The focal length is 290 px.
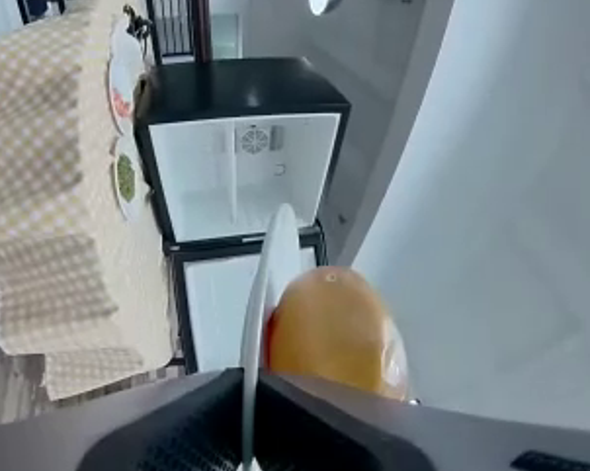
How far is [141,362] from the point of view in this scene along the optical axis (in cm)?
50.4

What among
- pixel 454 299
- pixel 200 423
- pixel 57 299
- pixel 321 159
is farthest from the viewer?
pixel 454 299

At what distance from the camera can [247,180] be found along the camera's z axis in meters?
1.011

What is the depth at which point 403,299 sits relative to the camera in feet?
12.227

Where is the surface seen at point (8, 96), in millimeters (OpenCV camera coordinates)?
(-382, -190, 262)

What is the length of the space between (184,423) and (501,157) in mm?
3009

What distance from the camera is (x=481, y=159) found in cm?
228.9

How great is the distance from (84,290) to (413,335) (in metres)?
4.268

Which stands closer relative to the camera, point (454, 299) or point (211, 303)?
point (211, 303)

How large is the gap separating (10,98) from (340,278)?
1.534 feet

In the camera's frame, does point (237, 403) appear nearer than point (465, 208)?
Yes

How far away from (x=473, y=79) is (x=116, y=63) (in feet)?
6.677

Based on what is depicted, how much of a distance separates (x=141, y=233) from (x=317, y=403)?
2.024 feet

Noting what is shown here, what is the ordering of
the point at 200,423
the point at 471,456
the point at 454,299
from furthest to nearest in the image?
the point at 454,299 > the point at 200,423 > the point at 471,456

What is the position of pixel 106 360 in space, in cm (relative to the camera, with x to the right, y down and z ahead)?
(-35.6, 25.0, 47.7)

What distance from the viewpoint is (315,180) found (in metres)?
0.849

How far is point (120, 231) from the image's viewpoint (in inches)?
17.39

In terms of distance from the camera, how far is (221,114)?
58.4 centimetres

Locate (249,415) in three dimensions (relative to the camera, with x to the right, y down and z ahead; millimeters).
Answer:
(-15, 65, 97)

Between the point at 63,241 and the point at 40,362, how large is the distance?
1.313m

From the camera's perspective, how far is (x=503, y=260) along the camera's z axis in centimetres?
285.5

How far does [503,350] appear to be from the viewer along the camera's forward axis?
2.920 metres

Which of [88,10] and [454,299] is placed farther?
[454,299]
